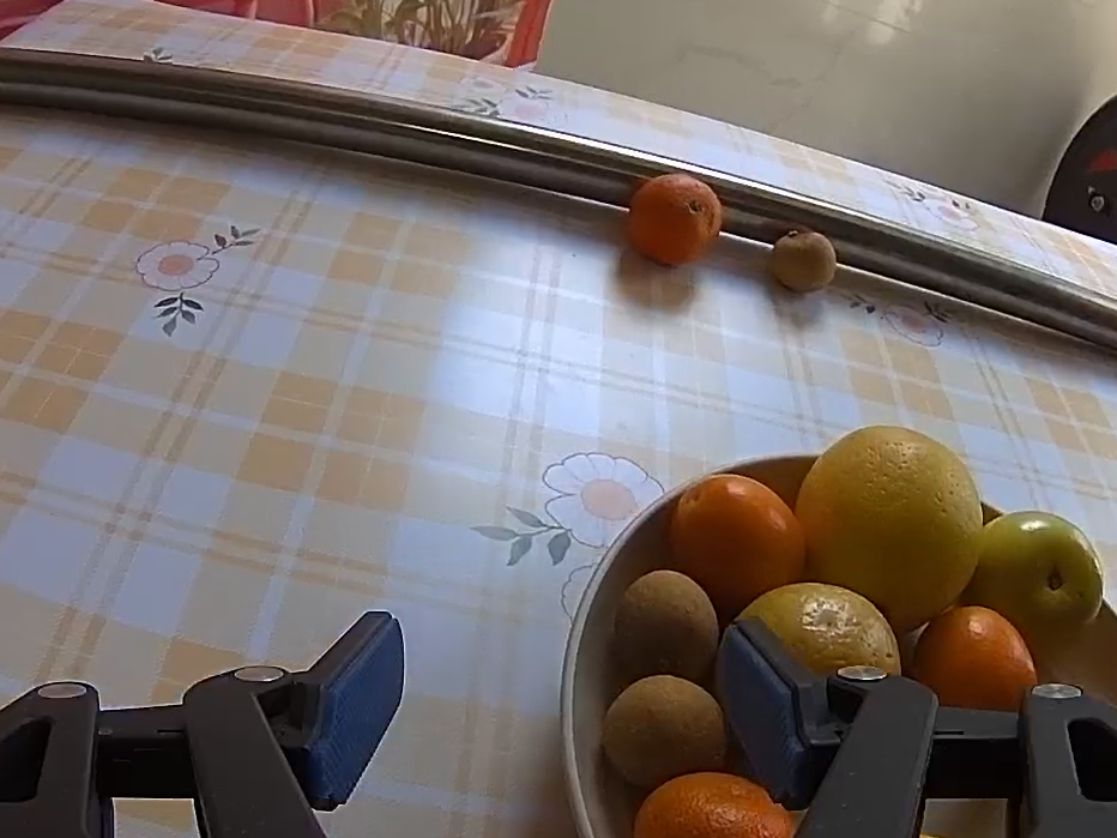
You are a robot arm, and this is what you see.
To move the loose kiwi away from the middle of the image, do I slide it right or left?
right
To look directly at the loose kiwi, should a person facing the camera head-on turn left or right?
left
